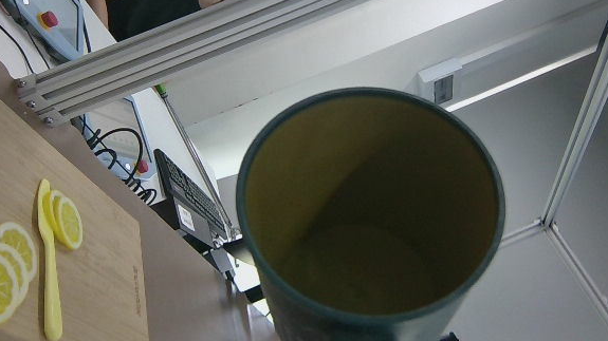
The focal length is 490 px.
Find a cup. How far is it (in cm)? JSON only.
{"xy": [371, 194], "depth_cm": 20.5}
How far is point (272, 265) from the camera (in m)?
0.206
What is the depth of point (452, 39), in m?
2.741
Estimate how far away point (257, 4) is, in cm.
58.7
